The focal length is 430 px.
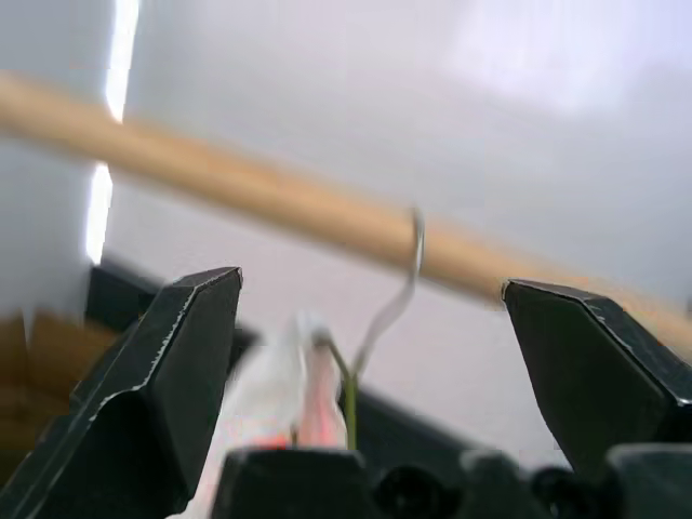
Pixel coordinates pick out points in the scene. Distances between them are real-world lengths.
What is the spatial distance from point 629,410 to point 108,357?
0.080 metres

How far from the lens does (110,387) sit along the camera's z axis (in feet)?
0.191

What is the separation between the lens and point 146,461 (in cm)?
6.3

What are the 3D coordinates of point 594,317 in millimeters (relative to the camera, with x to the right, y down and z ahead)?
(44, 10, 73)

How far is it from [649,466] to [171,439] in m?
0.064

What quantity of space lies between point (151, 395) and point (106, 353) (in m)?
0.012

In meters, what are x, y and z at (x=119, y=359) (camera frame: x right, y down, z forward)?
(-0.033, 0.015, 0.062)

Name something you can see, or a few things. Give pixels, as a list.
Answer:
- wire hanger (384, 309)

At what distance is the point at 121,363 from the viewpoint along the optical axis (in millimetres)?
62

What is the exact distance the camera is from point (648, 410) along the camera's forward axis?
2.44 inches

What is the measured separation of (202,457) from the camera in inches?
2.97

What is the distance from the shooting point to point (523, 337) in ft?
0.321

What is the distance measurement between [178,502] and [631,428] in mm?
73

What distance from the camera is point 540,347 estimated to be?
9.0 centimetres

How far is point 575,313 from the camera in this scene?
77 mm
